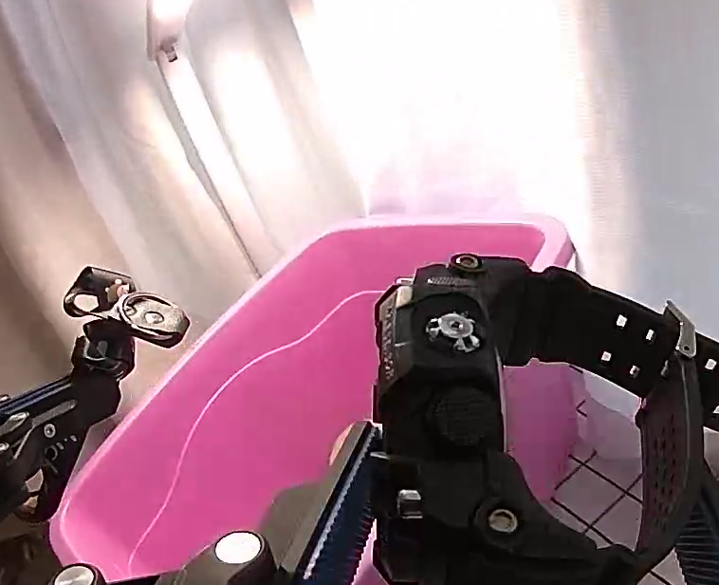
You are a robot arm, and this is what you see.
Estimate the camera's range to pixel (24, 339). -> 61.3 centimetres.
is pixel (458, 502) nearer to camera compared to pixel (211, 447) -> Yes.
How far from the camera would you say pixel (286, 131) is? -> 61.2 centimetres.
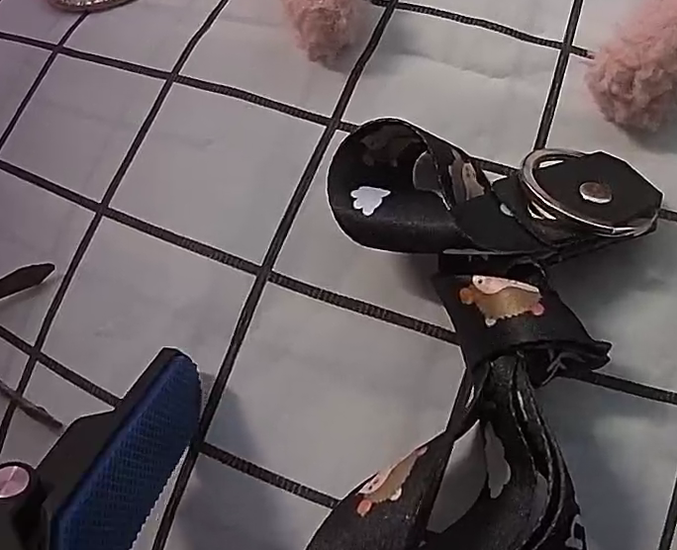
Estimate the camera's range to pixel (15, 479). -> 7.5 centimetres.
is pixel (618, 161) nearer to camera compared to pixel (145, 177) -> Yes.
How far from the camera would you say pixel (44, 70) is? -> 16.1 centimetres.
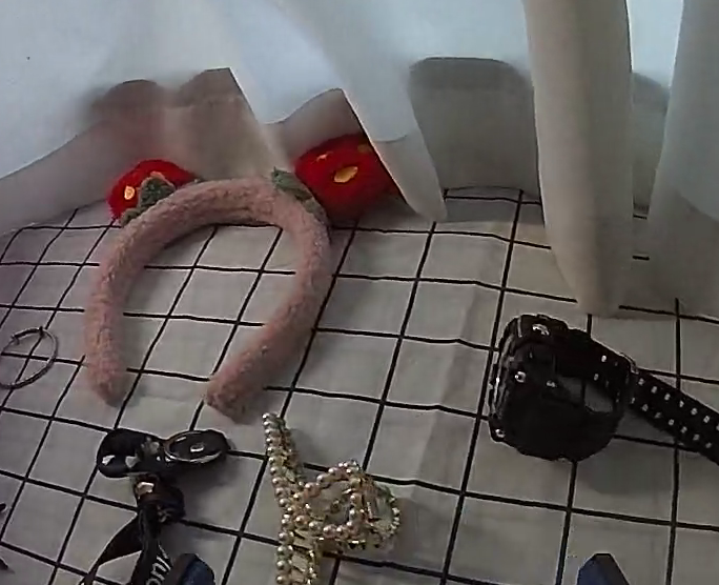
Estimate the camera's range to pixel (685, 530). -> 23.6 centimetres.
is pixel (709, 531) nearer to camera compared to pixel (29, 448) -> Yes.
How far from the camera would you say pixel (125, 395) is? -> 34.1 centimetres.
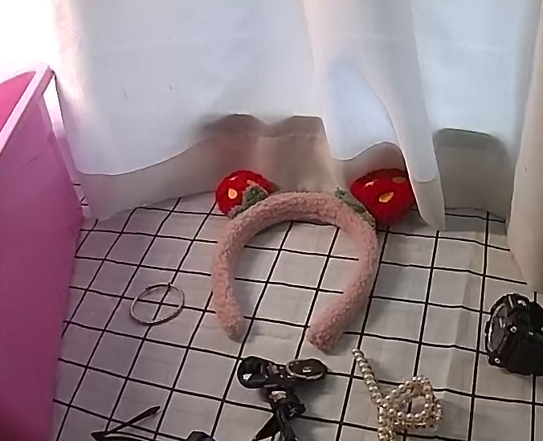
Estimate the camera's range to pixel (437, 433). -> 30.9 centimetres.
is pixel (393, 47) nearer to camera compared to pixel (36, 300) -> Yes.
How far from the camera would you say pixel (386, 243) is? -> 44.8 centimetres.
